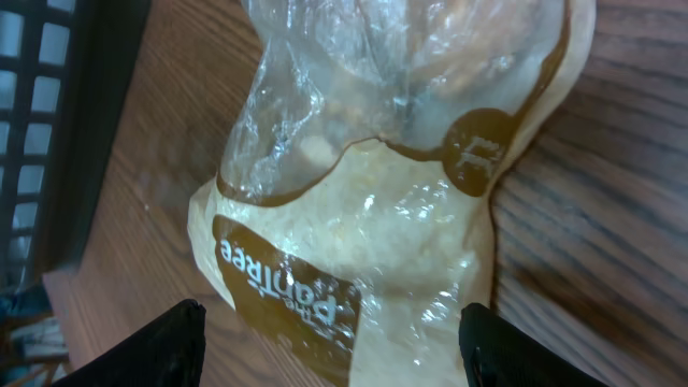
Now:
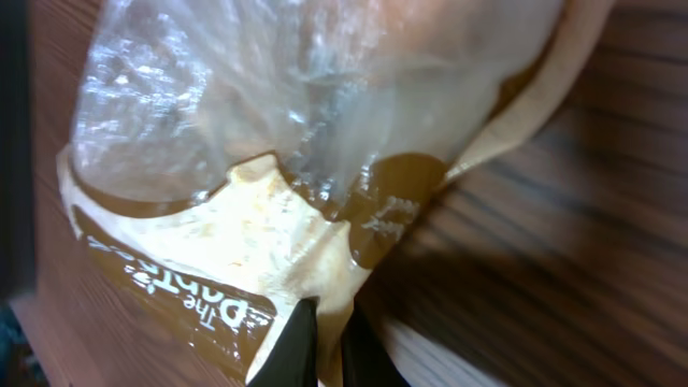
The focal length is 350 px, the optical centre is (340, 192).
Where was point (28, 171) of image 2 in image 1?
[104, 150]
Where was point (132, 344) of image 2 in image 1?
hidden
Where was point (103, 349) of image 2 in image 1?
hidden
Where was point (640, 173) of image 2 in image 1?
out of view
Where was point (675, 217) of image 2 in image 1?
out of view
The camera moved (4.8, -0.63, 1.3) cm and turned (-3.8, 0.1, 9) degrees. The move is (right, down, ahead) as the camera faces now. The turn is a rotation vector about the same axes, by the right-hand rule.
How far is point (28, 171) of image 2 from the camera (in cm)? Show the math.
In image 1: (104, 150)
Lens distortion: small
With the camera's turn undone = (104, 150) rotated by (3.8, -0.1, -9) degrees = (96, 164)
Disparity in x = 96 - 28 = 68 px
Pixels from centre = 96 - 340 = -244 px
Depth = (focal length * move right - pixels from centre * move ahead) / disparity = (350 * 4.8 - (-244) * 1.3) / 68 = (1680 - (-317.2)) / 68 = 1997.2 / 68 = 29.4 cm
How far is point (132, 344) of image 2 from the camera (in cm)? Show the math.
In image 1: hidden, so can't triangulate
Estimated depth: about 21.6 cm
